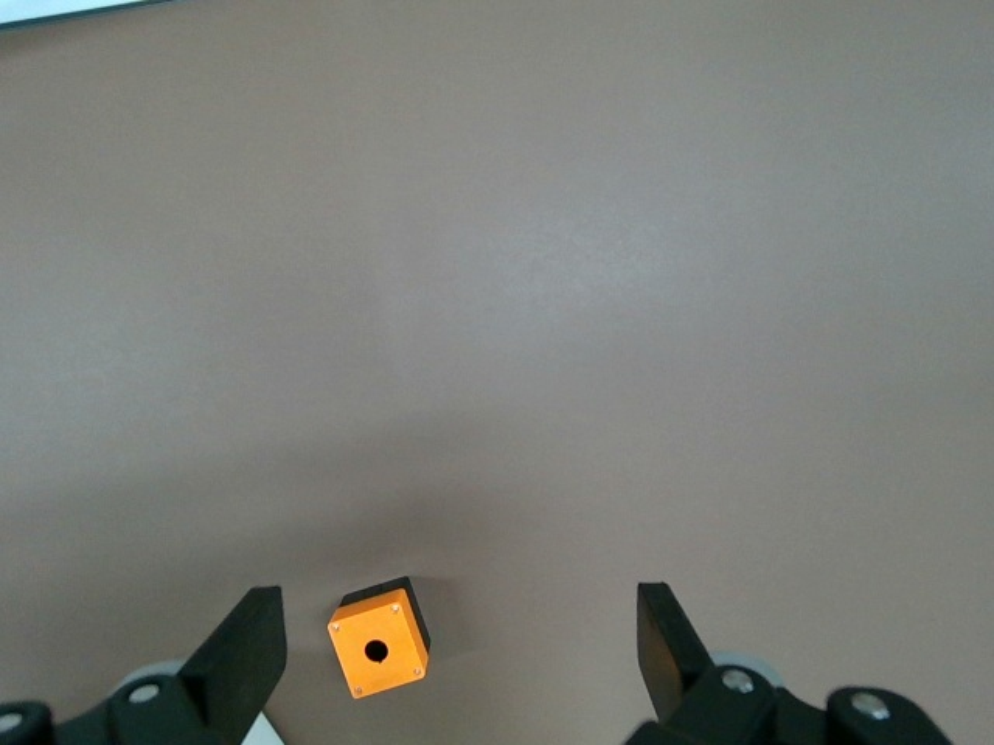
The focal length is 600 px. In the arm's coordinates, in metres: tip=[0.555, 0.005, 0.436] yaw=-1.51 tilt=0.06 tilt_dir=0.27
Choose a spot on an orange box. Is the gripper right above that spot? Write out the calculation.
Orange box: at (378, 632)
Going straight down, the gripper lands at: (491, 409)
Error right in the image: about -0.107 m
Error up in the image: about -0.201 m
Image right, in the arm's axes = (cos(yaw), sin(yaw)) = (cos(-1.51), sin(-1.51)) = (0.061, -0.998)
Image up, in the arm's axes = (-sin(yaw), cos(yaw)) = (0.998, 0.061)
Move = error right * image right + error up * image up = -0.107 * (0.061, -0.998) + (-0.201) * (0.998, 0.061) = (-0.207, 0.095) m
Goal = tip + move = (0.555, 0.005) + (-0.207, 0.095) = (0.348, 0.100) m
Length of the move = sqrt((-0.207)^2 + 0.095^2) = 0.228 m
Lined up (within 0.02 m)? 0.228 >= 0.02, so no
